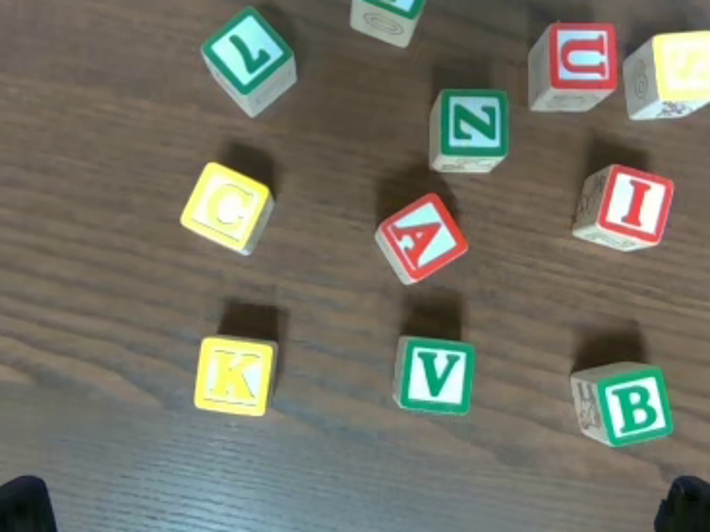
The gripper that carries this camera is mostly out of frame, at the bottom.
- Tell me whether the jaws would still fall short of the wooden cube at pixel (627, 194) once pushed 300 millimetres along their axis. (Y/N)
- N
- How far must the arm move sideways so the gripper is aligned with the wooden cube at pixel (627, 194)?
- right 12.2 centimetres
